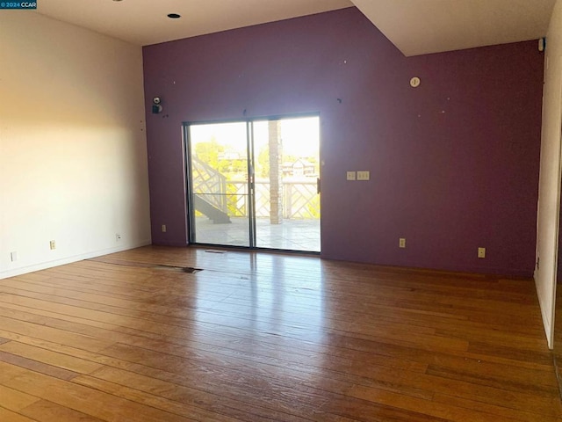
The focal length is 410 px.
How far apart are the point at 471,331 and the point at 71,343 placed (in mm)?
3001

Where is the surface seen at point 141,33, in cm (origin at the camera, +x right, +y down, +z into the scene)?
(-203, -258, 598)

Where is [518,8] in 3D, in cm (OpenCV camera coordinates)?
(193, -164, 333)

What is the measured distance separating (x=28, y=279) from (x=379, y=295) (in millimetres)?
4029

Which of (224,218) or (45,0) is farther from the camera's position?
(224,218)

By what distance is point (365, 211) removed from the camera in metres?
5.33

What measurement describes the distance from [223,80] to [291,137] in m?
1.32

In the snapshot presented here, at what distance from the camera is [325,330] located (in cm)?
320

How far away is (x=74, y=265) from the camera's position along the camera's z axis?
5484 mm

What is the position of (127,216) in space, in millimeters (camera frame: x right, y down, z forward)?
(-2448, 91, 6551)

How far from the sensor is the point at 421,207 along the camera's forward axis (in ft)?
16.4

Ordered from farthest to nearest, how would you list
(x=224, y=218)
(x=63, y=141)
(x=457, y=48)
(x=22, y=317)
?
(x=224, y=218), (x=63, y=141), (x=457, y=48), (x=22, y=317)

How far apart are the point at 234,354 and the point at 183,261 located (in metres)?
3.03

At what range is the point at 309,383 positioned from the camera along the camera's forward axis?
7.93 feet

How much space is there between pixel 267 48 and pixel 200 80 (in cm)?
119

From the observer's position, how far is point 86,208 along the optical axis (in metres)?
5.88

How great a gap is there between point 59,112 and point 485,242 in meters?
5.58

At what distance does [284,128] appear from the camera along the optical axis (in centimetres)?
595

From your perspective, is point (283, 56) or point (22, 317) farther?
point (283, 56)

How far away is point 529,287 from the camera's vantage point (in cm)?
417

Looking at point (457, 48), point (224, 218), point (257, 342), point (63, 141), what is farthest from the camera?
point (224, 218)

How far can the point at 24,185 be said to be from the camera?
5039 mm

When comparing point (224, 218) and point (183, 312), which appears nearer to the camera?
point (183, 312)
